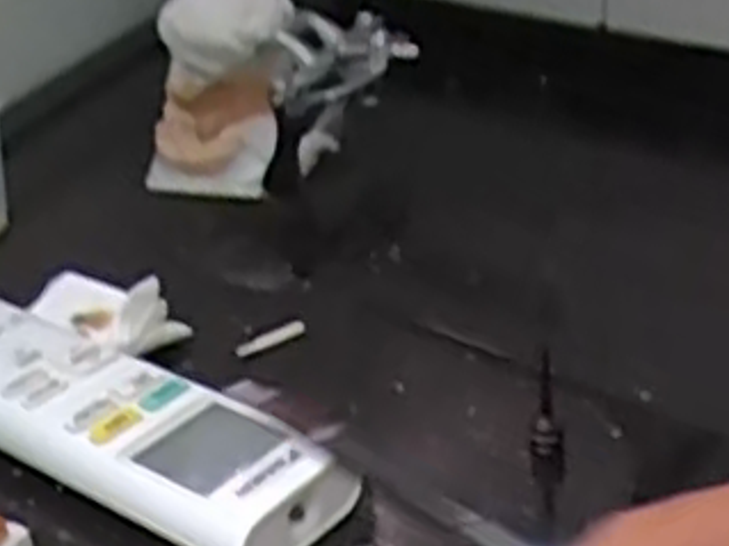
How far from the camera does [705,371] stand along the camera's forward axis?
69.8 centimetres

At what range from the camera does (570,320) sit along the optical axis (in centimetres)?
71.6

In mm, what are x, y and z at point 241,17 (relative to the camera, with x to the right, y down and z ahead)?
(-52, -107, 550)

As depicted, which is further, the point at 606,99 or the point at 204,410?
the point at 606,99

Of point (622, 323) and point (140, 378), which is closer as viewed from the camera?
point (140, 378)

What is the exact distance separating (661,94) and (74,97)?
1.020 feet

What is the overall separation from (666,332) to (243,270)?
231 mm

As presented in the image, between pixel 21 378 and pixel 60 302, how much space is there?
6.7 centimetres

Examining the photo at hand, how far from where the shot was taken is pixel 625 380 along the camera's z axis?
0.727 meters

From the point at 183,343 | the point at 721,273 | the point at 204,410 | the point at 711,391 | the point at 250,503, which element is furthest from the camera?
the point at 711,391

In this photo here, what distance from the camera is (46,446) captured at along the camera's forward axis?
1.182ft

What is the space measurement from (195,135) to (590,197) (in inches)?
8.03

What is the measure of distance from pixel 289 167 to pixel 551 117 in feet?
0.580

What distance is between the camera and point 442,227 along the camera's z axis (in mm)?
705

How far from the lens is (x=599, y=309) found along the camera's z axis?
0.699 meters

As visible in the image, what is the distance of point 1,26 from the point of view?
1023 mm

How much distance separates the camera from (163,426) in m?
0.355

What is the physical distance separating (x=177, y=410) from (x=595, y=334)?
1.299 feet

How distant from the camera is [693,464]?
749mm

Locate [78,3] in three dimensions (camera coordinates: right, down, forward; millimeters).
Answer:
(-220, -207, 1010)

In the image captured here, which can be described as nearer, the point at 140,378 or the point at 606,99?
the point at 140,378

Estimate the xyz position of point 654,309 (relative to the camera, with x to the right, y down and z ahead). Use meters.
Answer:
(0.149, 0.019, 0.680)

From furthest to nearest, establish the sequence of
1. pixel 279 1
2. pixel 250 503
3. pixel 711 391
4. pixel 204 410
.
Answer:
pixel 711 391 > pixel 279 1 > pixel 204 410 > pixel 250 503
